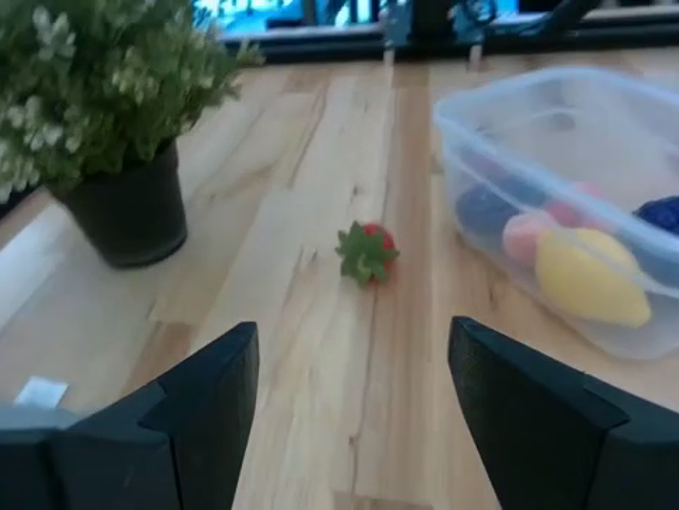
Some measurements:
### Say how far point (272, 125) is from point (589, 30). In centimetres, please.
Roughly 40.6 cm.

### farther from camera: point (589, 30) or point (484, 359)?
Point (589, 30), by depth.

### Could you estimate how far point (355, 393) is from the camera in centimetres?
Looks like 22.6 cm.

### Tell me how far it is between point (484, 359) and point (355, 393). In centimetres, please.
14.7 cm or so.

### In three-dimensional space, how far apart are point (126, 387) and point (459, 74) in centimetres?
About 49.6 cm.

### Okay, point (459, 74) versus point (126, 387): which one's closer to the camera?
The closer one is point (126, 387).

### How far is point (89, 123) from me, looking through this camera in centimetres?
About 20.1 cm from the camera.

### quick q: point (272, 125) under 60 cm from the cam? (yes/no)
yes

